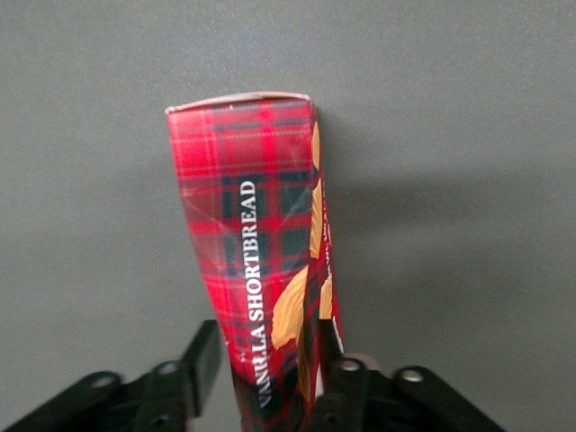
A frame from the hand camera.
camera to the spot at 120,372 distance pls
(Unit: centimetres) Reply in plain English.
The estimated depth of the spot at 120,372 from the camera is 23.5 centimeters.
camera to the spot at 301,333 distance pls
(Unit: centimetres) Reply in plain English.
The estimated depth of the spot at 301,333 from the camera is 11.7 centimeters.
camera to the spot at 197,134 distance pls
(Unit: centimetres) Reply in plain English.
The estimated depth of the spot at 197,134 from the camera is 8.9 centimeters.
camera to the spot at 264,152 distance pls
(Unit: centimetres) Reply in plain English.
The estimated depth of the spot at 264,152 from the camera is 9.1 centimeters.
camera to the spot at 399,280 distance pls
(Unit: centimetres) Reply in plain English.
The estimated depth of the spot at 399,280 from the camera is 21.0 centimeters.
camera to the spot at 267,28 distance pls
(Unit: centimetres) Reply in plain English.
The estimated depth of the spot at 267,28 from the camera is 17.9 centimeters.
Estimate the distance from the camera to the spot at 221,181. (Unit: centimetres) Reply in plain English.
The spot at 221,181 sits 9.2 centimeters from the camera.
